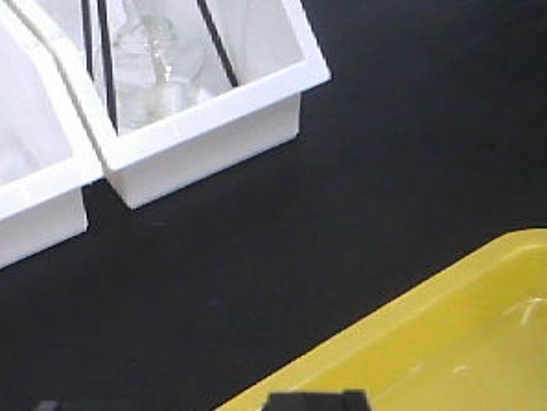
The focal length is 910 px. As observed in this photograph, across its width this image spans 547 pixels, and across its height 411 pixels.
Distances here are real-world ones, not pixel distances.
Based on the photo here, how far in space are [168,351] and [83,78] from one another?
0.545ft

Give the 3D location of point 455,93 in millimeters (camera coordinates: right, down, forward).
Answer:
(126, -78, 647)

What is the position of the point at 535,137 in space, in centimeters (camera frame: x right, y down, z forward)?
(16.7, -4.3, 60.1)

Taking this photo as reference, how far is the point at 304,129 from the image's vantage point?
62.9 centimetres

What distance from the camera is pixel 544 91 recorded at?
640 millimetres

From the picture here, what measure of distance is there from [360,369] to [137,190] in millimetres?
202

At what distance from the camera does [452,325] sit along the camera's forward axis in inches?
18.41

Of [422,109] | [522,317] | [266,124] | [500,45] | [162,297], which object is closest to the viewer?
[522,317]

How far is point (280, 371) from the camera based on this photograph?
429 millimetres

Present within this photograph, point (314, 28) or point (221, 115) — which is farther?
point (314, 28)

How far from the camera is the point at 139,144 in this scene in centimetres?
52.9

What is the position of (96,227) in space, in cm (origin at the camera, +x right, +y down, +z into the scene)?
(-11.2, 1.4, 56.9)

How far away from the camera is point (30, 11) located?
556 mm

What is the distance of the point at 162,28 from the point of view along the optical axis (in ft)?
2.03

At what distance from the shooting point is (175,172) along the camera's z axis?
0.58 metres

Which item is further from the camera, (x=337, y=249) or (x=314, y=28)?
(x=314, y=28)

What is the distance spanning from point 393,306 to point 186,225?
0.528 ft

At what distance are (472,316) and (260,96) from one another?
0.18 m

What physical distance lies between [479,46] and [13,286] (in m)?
0.38

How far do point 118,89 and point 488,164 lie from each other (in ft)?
0.80

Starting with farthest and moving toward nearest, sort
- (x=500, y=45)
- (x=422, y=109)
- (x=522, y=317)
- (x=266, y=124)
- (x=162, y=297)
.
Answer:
(x=500, y=45)
(x=422, y=109)
(x=266, y=124)
(x=162, y=297)
(x=522, y=317)

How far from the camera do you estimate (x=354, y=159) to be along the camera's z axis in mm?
600

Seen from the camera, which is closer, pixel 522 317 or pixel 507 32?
pixel 522 317
